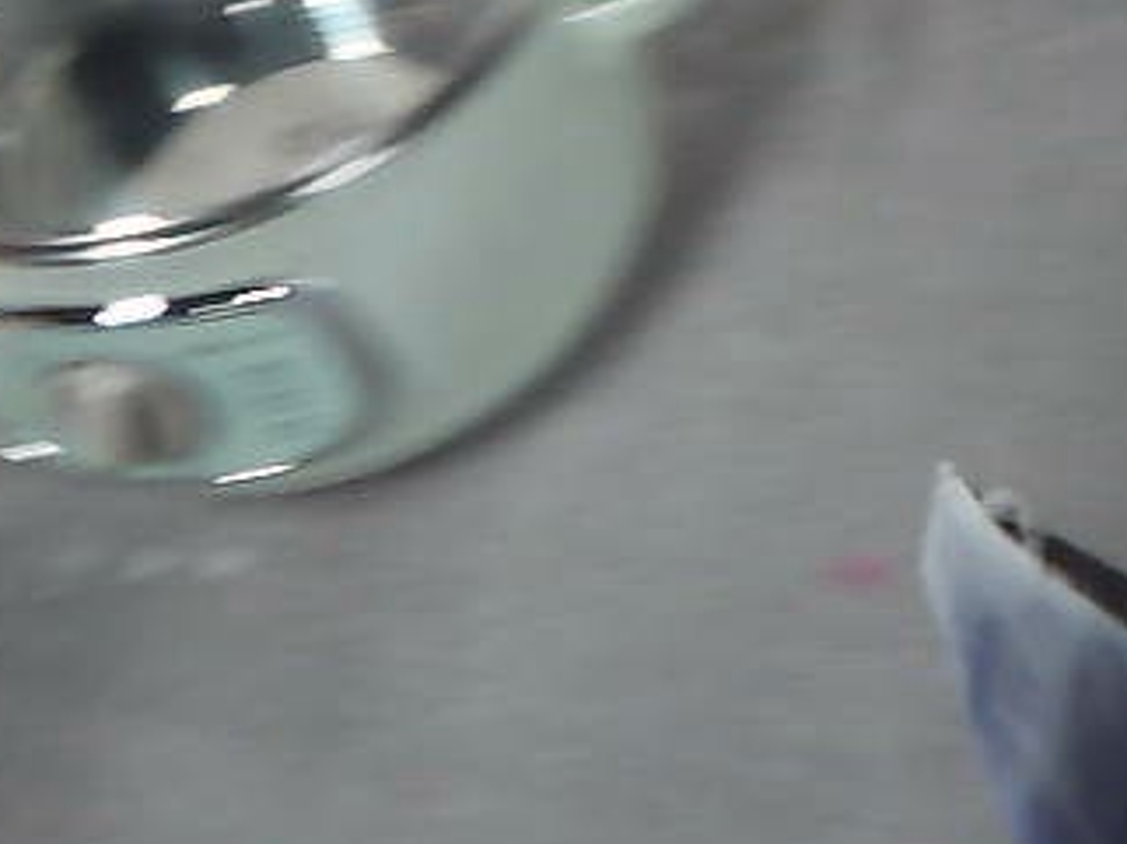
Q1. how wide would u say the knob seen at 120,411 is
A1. 3.7 centimeters

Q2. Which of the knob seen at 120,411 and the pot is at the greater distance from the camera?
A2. the pot

